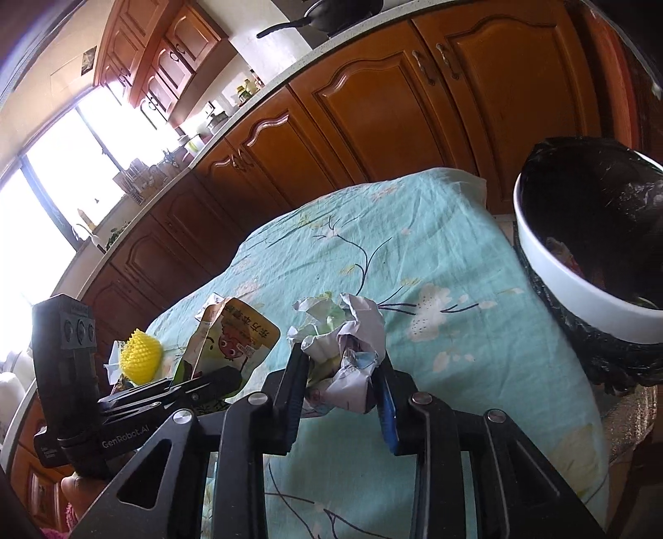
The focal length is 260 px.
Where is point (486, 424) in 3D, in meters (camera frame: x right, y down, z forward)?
(0.045, 0.042, 0.059)

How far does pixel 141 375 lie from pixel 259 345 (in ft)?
1.192

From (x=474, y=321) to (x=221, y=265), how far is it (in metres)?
1.522

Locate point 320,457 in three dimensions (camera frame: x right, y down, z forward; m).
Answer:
(-0.011, 0.110, 0.137)

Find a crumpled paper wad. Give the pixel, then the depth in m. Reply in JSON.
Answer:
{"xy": [347, 352], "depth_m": 0.099}

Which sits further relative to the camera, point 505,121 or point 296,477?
point 505,121

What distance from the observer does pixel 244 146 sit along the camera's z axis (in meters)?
0.949

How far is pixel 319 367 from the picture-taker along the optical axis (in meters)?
0.104

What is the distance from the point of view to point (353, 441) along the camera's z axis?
13.5cm

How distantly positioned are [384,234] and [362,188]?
0.289m

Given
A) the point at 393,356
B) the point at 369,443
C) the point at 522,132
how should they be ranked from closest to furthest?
the point at 369,443 → the point at 393,356 → the point at 522,132

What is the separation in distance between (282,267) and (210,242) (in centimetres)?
126.0

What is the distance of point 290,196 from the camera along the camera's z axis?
43.75 inches

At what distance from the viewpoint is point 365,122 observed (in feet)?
2.230

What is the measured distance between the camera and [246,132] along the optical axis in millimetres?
876

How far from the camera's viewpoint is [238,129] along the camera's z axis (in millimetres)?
875

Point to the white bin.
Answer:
(579, 286)

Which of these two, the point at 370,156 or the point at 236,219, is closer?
the point at 370,156

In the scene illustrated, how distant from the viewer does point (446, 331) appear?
0.152 metres
